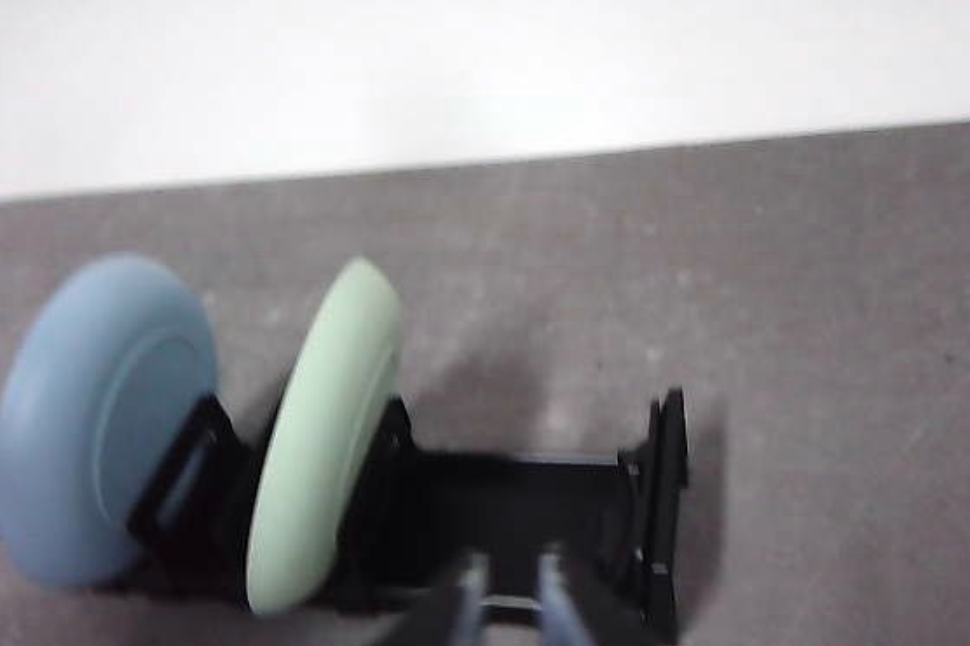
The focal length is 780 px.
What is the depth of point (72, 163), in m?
0.895
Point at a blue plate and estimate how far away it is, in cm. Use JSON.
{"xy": [100, 419], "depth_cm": 40.8}
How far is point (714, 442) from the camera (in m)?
0.503
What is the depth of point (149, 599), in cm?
50.6
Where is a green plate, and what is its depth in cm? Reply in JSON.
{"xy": [325, 437], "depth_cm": 34.9}
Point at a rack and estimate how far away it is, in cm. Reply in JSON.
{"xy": [520, 487], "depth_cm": 50.3}
